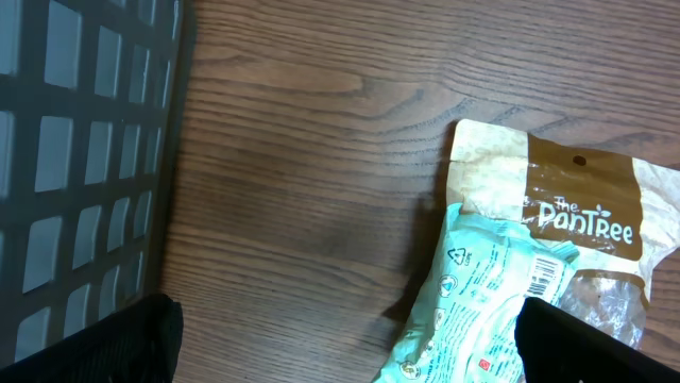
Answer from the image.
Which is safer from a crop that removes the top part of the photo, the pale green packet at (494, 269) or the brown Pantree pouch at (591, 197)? The pale green packet
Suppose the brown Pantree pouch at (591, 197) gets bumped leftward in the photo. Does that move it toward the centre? Yes
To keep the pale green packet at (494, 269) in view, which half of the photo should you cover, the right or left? Left
